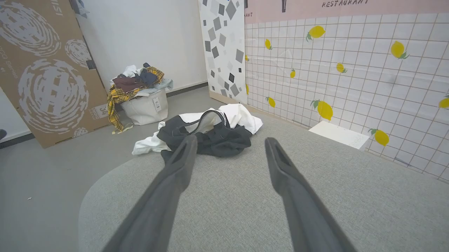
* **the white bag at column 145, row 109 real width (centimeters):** 33.0
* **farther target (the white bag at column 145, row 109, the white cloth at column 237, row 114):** white bag
